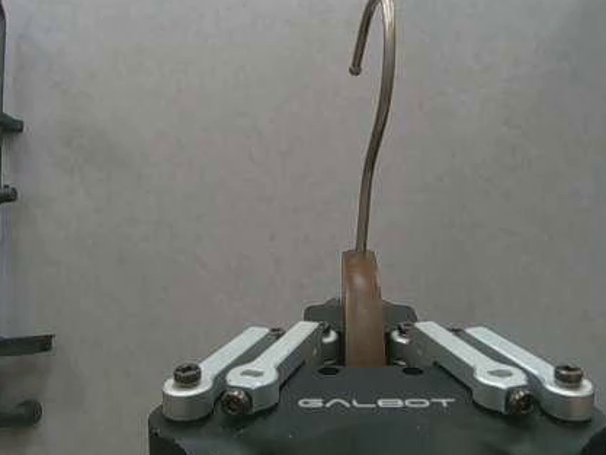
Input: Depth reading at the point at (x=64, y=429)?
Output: Seen from the camera, the point at (x=64, y=429) lies at a depth of 142 cm.
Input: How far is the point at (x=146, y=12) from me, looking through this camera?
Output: The point at (x=146, y=12) has a depth from the camera of 156 cm.
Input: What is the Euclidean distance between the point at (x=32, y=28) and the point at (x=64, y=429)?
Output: The direct distance between the point at (x=32, y=28) and the point at (x=64, y=429) works out to 105 cm.
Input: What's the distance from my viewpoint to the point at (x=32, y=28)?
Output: In this image, the depth of the point at (x=32, y=28) is roughly 154 cm.
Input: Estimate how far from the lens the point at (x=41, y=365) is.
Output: Relative to the camera, the point at (x=41, y=365) sits at a depth of 144 cm.
